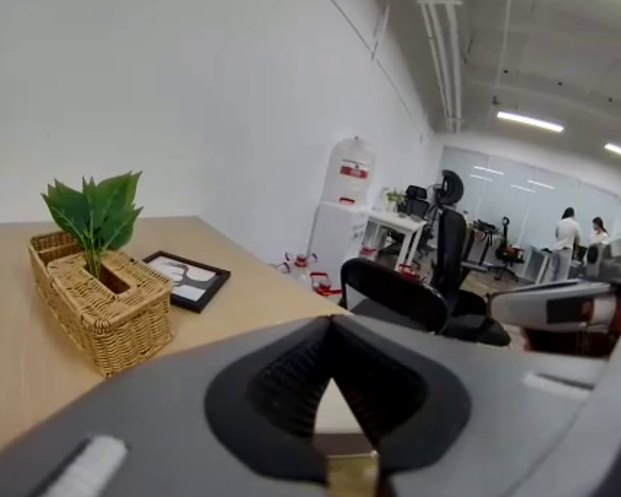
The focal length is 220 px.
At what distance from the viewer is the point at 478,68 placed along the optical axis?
235.2cm

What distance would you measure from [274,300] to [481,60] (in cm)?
455.8

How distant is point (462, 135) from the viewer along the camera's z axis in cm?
355.8

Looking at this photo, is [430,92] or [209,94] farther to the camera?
[430,92]

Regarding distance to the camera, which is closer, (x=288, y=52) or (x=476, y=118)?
(x=288, y=52)

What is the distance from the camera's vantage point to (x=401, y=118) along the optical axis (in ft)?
7.385

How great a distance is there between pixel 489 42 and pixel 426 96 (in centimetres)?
138.0

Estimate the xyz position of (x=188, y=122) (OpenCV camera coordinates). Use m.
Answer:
(-0.469, -0.458, 0.677)

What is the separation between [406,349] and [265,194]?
1137mm

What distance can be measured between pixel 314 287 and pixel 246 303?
0.717 meters

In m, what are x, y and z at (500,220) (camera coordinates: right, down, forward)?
(3.769, -0.413, 3.459)

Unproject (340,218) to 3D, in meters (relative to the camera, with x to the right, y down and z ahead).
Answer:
(0.208, -0.206, 1.463)

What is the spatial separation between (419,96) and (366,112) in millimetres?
1829

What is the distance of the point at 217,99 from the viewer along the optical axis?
71.3 cm

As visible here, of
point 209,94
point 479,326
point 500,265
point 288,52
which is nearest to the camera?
point 209,94

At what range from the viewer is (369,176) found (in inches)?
57.28

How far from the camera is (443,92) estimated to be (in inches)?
93.13

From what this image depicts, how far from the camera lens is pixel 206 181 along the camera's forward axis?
2.767 ft

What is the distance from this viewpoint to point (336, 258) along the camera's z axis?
5.074 feet

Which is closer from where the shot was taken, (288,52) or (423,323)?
(423,323)

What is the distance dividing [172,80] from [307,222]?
1.144m

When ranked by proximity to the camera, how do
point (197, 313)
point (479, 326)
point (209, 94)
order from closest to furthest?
point (197, 313) < point (209, 94) < point (479, 326)

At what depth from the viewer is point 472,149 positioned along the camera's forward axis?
3.509 meters
